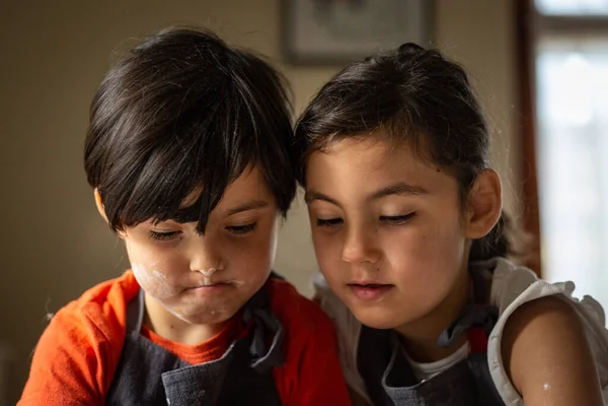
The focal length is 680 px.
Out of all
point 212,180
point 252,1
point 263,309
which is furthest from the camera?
point 252,1

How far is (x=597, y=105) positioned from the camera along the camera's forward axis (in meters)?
2.65

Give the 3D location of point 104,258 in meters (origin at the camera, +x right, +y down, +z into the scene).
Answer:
(-0.56, 0.16, 1.94)

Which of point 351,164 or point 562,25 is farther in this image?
point 562,25

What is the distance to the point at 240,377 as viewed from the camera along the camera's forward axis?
954 millimetres

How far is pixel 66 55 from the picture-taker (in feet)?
7.56

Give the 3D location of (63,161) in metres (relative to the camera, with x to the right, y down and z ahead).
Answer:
(-0.79, -0.14, 2.26)

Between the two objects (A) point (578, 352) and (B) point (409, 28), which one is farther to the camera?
(B) point (409, 28)

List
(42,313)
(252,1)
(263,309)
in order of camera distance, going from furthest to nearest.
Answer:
(252,1)
(42,313)
(263,309)

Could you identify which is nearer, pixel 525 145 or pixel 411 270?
pixel 411 270

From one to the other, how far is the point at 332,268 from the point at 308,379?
0.16 metres

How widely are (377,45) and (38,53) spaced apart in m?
1.17

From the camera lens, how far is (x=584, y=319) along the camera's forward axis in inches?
38.1

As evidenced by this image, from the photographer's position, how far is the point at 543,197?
263cm

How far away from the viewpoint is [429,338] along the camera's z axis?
3.42 feet

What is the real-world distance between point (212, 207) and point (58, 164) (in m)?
1.60

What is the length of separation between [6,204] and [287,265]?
36.0 inches

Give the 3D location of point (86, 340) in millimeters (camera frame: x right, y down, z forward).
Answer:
(-292, 184, 918)

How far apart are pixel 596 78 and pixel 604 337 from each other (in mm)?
1936

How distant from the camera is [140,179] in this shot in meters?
0.82

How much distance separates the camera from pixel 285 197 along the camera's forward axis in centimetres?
93

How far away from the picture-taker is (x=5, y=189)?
7.14ft

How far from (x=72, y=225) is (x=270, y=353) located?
1476 millimetres
